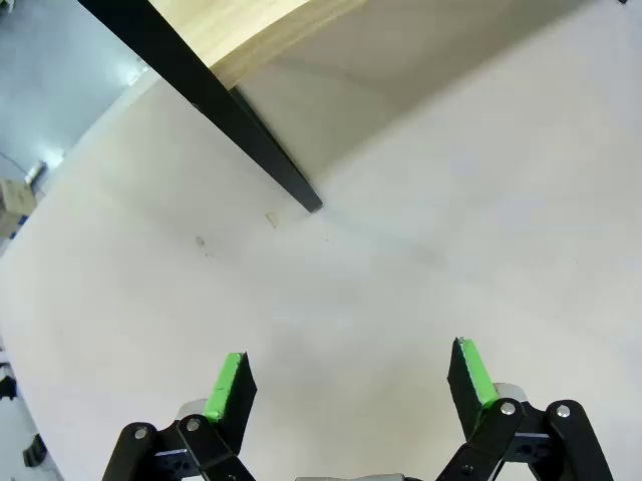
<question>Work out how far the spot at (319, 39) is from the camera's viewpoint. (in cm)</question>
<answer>28.3 centimeters, roughly.</answer>
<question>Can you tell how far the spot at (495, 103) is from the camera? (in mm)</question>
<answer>It's 245 millimeters away.</answer>
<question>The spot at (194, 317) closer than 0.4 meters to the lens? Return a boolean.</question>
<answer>True</answer>
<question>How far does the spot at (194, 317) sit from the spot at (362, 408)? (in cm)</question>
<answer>It's about 14.3 centimeters.</answer>
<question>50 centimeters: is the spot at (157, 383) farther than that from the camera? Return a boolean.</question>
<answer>False</answer>
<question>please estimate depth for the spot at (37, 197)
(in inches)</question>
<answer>Close to 59.2 inches.</answer>
